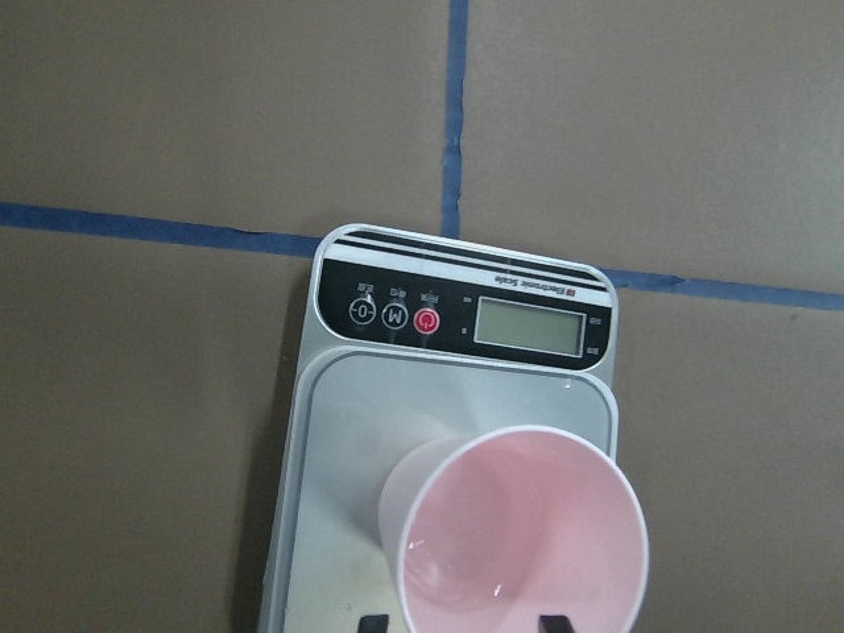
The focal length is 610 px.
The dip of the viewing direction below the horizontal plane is 74 deg.
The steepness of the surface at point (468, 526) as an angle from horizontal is 28 deg.
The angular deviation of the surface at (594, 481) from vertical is 12 deg.
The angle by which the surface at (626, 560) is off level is 79 deg.
